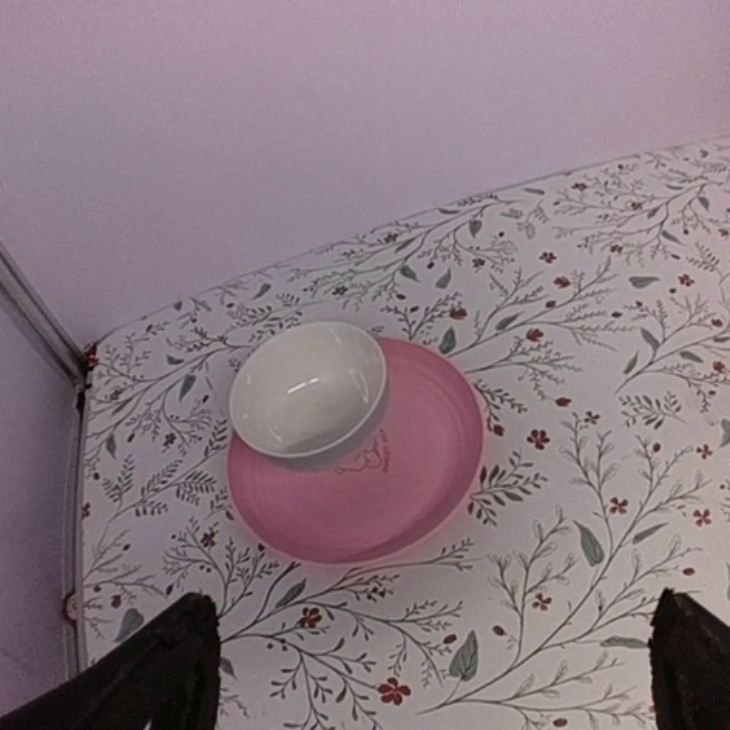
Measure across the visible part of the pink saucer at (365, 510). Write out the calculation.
Actual size ≈ 19.0 cm
Opposite edges: (256, 534), (473, 391)
Size in the image = √((473 - 256)² + (534 - 391)²) = 260 px
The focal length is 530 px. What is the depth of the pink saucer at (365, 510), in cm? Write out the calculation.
Distance from the camera = focal length × actual size / size in the image = 530 × 19.0 / 260 = 38.7 cm
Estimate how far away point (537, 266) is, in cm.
51.1
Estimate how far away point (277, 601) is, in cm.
32.8
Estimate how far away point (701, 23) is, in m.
0.512
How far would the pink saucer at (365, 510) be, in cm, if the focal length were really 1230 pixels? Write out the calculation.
Distance from the camera = focal length × actual size / size in the image = 1230 × 19.0 / 260 = 89.9 cm
